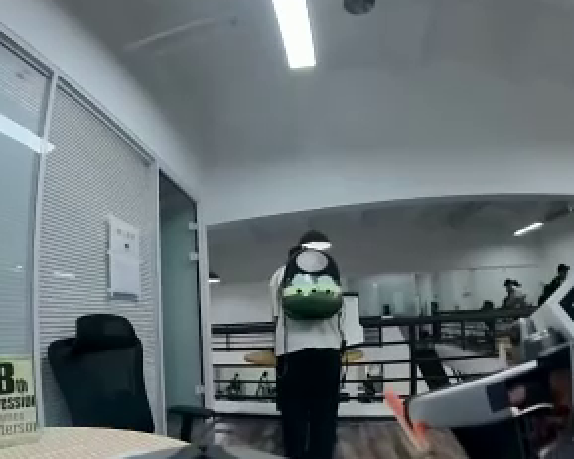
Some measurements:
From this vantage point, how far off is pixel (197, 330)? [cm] Somewhere near 273.1 centimetres.
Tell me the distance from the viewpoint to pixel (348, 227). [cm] 422.5 centimetres.
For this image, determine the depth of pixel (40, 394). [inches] I'd estimate 31.2 inches.
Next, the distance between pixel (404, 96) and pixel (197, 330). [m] I get 3.193 metres.
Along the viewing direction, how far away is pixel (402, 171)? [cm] Looks like 311.6 centimetres.
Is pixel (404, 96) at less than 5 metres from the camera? Yes
